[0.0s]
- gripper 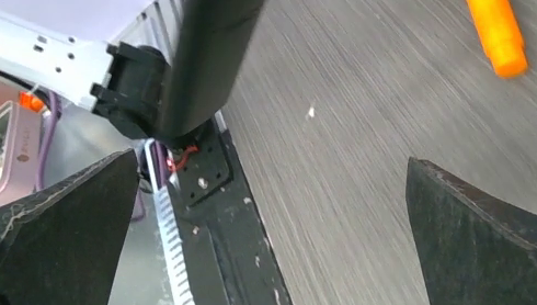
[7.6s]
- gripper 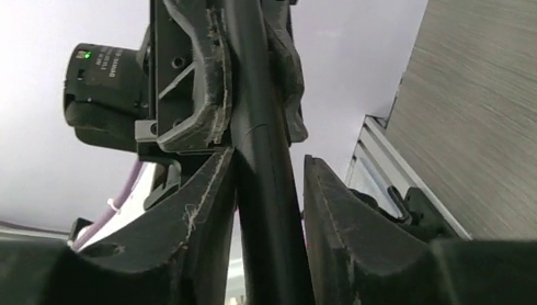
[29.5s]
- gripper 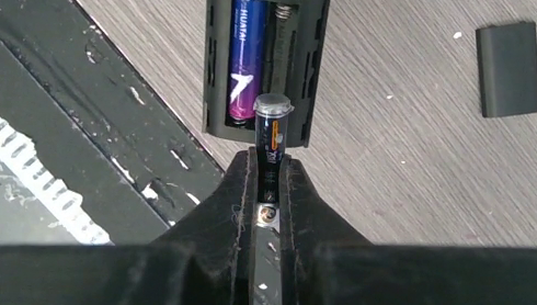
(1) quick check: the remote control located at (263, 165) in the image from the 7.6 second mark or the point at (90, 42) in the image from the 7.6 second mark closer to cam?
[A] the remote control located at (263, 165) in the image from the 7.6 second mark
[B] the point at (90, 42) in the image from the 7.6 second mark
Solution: A
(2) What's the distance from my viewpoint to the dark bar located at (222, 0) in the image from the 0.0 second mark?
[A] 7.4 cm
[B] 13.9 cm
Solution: B
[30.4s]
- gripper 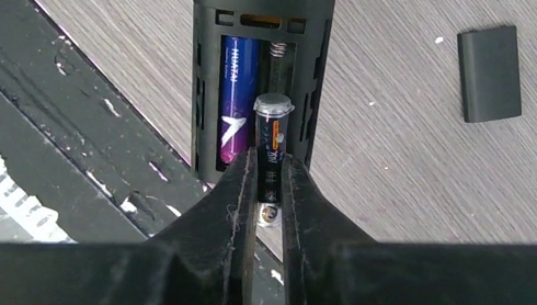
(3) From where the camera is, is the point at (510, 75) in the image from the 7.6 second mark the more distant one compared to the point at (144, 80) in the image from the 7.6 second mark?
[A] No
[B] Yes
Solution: B
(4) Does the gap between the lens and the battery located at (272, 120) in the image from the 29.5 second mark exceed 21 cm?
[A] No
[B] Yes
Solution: A
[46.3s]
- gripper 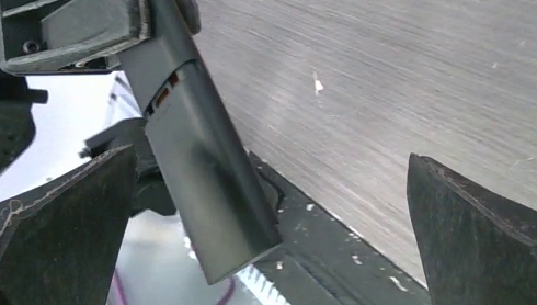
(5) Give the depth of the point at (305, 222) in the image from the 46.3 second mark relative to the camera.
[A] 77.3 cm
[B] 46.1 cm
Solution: B
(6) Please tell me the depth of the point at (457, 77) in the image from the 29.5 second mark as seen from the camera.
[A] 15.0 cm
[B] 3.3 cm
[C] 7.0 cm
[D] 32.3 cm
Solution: D
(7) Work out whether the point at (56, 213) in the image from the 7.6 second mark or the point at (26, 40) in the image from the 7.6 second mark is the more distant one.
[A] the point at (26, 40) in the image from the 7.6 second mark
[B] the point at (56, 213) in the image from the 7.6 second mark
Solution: B
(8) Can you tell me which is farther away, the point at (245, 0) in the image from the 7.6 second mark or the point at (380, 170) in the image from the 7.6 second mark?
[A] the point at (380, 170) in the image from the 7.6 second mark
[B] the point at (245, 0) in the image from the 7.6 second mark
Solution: A
